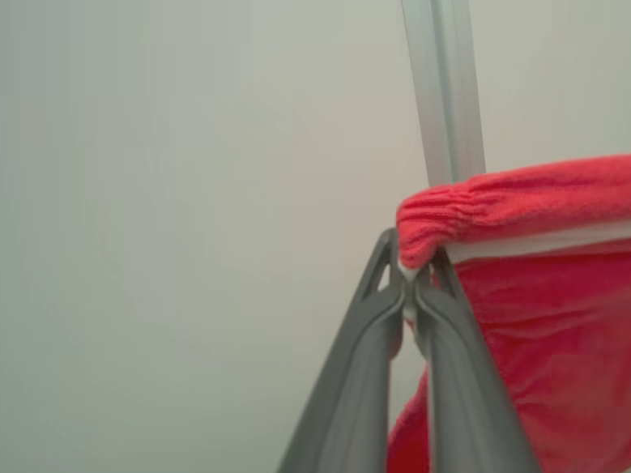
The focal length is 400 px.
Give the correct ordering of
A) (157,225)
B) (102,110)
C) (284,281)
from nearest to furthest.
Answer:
(102,110)
(157,225)
(284,281)

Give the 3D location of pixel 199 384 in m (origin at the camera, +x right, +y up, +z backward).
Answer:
(-0.099, -0.130, -0.377)

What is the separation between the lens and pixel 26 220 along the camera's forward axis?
298mm

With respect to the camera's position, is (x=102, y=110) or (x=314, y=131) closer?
(x=102, y=110)

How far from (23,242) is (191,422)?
7.93 inches

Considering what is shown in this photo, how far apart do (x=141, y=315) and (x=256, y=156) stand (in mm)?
155

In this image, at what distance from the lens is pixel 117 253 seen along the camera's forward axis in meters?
0.325

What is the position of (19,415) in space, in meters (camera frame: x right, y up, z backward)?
(-0.216, -0.132, -0.332)

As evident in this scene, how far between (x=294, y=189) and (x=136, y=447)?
10.13 inches

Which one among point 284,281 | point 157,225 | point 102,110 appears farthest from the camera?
point 284,281

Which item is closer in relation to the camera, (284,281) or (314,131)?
(314,131)

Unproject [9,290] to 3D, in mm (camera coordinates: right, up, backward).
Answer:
(-206, -36, -307)

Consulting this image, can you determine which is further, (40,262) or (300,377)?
(300,377)

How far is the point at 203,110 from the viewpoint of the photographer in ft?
1.023

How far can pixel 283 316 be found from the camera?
38.8cm

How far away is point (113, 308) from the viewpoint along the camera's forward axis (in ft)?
1.098

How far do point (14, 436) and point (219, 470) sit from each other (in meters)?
0.169

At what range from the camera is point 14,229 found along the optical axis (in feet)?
0.975

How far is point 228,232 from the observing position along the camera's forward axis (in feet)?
1.147

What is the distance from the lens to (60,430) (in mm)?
346

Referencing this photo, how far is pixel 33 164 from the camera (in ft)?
0.954

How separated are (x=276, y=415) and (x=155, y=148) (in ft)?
0.907

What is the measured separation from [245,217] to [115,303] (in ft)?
0.377
